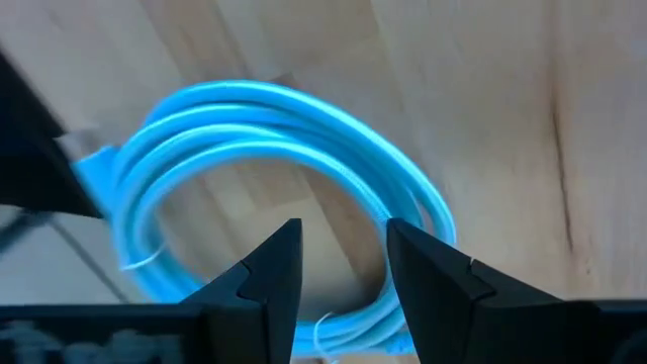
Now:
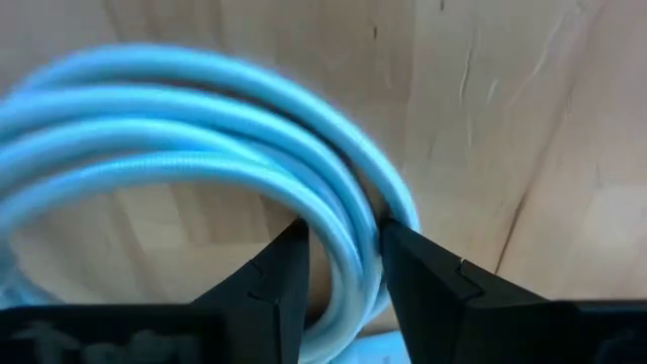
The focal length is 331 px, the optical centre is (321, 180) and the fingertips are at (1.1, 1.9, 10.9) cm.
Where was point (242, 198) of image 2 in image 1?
[285, 166]
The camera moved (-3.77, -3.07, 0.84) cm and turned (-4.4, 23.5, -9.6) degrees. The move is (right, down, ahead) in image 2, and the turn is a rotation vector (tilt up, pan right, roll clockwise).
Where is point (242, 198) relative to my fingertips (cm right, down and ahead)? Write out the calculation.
In image 1: (285, 166)
Lens distortion: small
With the camera's turn undone = (285, 166) rotated by (4.4, -23.5, 9.6) degrees = (138, 117)
Shift in x = 138 - 242 = -104 px
Pixels from centre = 138 - 321 = -183 px
Depth = (focal length * move right - pixels from centre * move ahead) / shift = (331 * (-3.77) - (-183) * 0.84) / (-104) = (-1247.87 - (-153.72)) / (-104) = -1094.15 / (-104) = 10.5 cm
Right of the camera = (x - centre x) * depth / focal length = (242 - 321) * 10.5 / 331 = -2.5 cm
Down from the camera = (y - centre y) * depth / focal length = (198 - 180) * 10.5 / 331 = 0.6 cm
Offset = (right, down, depth) - fingertips = (-2.5, 0.6, 10.5) - (1.1, 1.9, 10.9) = (-3.6, -1.3, -0.4) cm
Between the fingers? maybe
